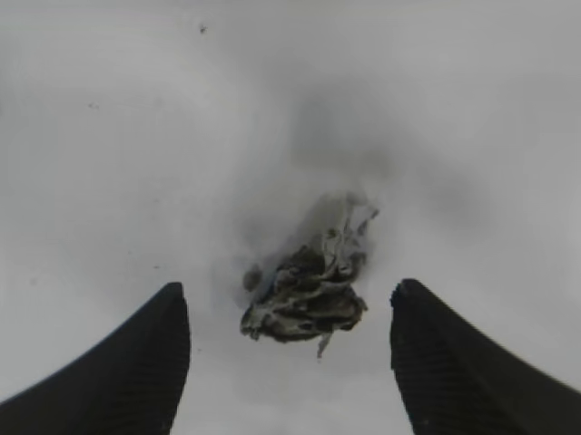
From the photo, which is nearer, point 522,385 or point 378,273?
point 522,385

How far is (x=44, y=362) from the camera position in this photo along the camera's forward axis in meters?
0.15

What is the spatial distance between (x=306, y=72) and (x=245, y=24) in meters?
0.02

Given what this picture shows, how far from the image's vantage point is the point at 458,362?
0.08 m

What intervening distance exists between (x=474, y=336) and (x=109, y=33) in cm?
11.3

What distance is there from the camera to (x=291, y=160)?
12.8 cm

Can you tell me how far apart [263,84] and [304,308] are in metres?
0.06

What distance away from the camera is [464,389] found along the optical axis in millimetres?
76

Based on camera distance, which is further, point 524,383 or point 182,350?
point 182,350

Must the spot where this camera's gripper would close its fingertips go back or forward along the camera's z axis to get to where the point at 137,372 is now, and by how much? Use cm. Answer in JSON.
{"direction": "back", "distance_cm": 3.9}

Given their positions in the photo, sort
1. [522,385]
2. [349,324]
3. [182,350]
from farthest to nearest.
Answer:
[349,324] > [182,350] > [522,385]

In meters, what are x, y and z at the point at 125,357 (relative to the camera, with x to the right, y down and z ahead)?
(-0.030, 0.029, 0.081)

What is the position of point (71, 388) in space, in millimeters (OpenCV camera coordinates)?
(-35, 30, 72)

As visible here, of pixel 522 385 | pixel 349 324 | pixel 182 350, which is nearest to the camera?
pixel 522 385

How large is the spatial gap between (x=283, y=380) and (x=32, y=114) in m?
0.11

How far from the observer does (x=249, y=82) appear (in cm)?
12.2

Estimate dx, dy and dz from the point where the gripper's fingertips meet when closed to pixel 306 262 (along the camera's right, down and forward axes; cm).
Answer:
(0.5, -0.8, 0.5)

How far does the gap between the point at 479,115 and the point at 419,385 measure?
7.4 centimetres

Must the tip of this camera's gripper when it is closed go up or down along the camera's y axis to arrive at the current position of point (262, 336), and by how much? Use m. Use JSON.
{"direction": "down", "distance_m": 0.020}

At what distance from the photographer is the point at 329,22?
117 millimetres

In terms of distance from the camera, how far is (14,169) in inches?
5.02

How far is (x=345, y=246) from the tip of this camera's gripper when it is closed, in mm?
21

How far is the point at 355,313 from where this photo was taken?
129mm

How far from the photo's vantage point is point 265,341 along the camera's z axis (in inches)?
5.79

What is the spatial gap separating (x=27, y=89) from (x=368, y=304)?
0.12 m

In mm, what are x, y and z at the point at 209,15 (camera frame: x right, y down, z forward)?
(-21, -48, 116)

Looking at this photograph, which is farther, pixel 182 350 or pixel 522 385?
pixel 182 350
